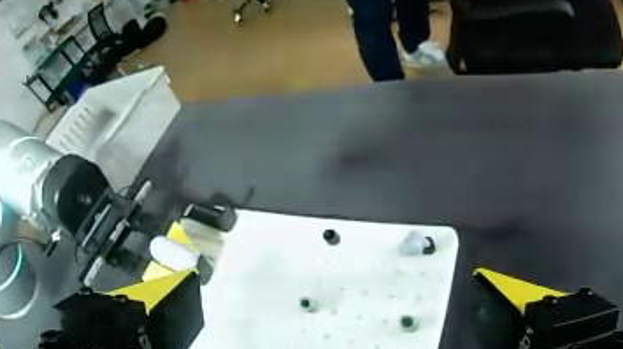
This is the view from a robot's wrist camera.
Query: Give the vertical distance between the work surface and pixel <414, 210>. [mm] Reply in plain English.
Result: Measured up from the work surface, pixel <414, 210> is at 0 mm.
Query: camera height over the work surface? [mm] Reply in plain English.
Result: The camera is 261 mm above the work surface.
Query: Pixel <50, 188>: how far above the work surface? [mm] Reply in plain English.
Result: Measured up from the work surface, pixel <50, 188> is at 160 mm.
